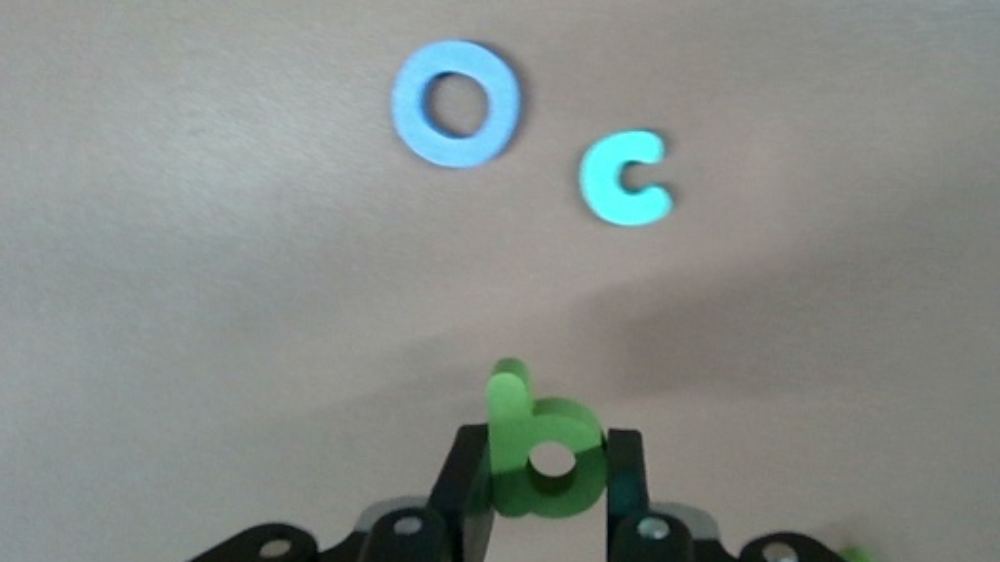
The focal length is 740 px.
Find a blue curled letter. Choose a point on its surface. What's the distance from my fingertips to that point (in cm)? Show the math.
Where the fingertips would meet: at (548, 493), depth ≈ 16.4 cm
Blue curled letter: at (446, 58), depth ≈ 19.0 cm
Forward = object depth - fingertip depth = 19.0 - 16.4 = 2.6 cm
Right of the fingertips ≈ -2.8 cm
Down from the fingertips ≈ -10.2 cm
Total distance = sqrt(forward^2 + right^2 + down^2) = sqrt(2.6^2 + (-2.8)^2 + (-10.2)^2) = 10.9 cm
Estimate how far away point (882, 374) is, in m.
0.209
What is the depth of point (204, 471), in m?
0.220
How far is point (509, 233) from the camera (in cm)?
20.5
